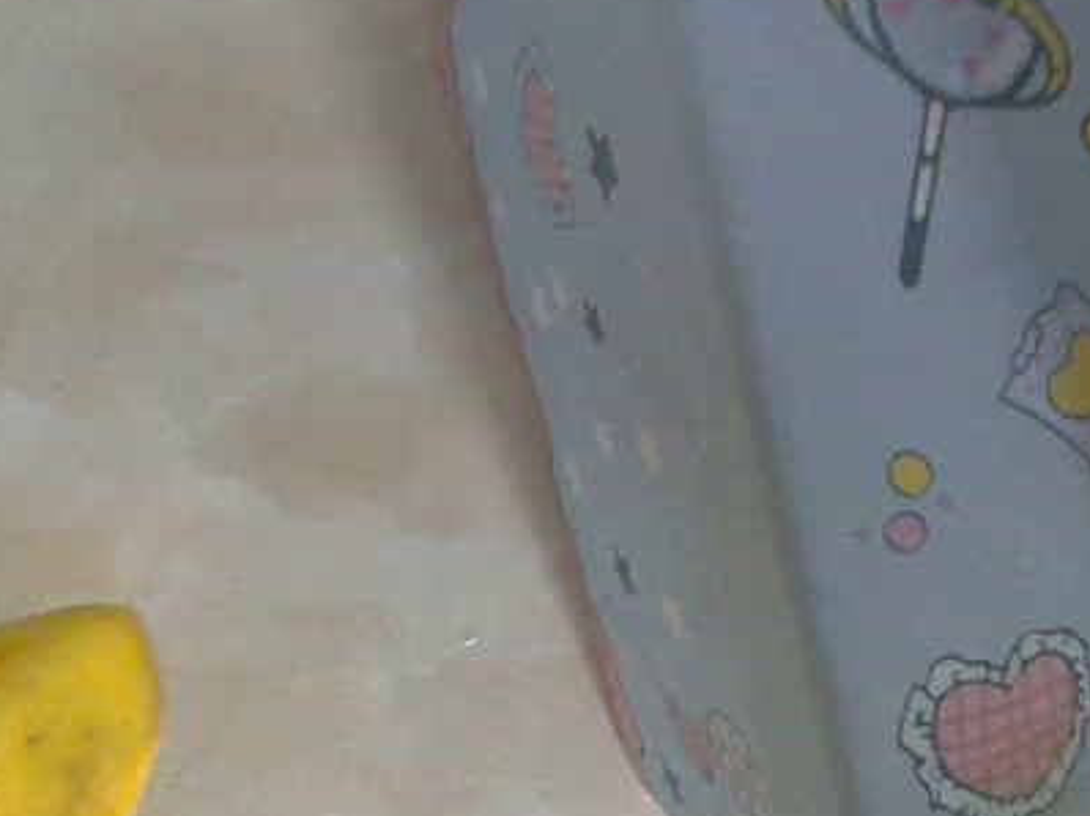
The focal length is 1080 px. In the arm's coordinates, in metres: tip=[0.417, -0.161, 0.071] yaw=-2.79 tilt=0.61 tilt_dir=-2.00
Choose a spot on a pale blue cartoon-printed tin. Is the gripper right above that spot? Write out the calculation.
Pale blue cartoon-printed tin: at (959, 157)
Where the gripper would land: (675, 667)
Error right in the picture ≈ 0.012 m
Error up in the picture ≈ 0.044 m
Picture right, in the arm's axes = (cos(yaw), sin(yaw)) = (cos(-2.79), sin(-2.79)) = (-0.939, -0.344)
Picture up, in the arm's axes = (-sin(yaw), cos(yaw)) = (0.344, -0.939)
Move = error right * picture right + error up * picture up = 0.012 * (-0.939, -0.344) + 0.044 * (0.344, -0.939) = (0.004, -0.045) m
Target = tip + move = (0.417, -0.161) + (0.004, -0.045) = (0.421, -0.206) m
Distance to move = sqrt(0.004^2 + (-0.045)^2) = 0.045 m
Lined up (within 0.02 m)? 0.045 >= 0.02, so no
